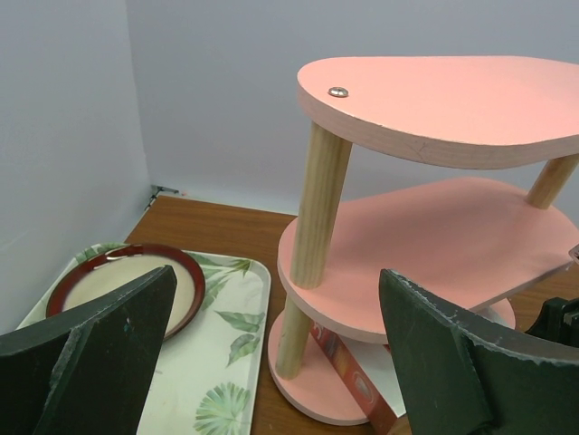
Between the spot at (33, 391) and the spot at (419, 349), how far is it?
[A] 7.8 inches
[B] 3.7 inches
B

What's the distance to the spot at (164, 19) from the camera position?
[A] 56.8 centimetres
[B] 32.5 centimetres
A

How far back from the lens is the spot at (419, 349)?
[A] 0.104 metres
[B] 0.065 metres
A

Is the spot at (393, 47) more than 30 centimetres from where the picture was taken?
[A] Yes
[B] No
A

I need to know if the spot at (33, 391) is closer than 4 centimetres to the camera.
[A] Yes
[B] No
B

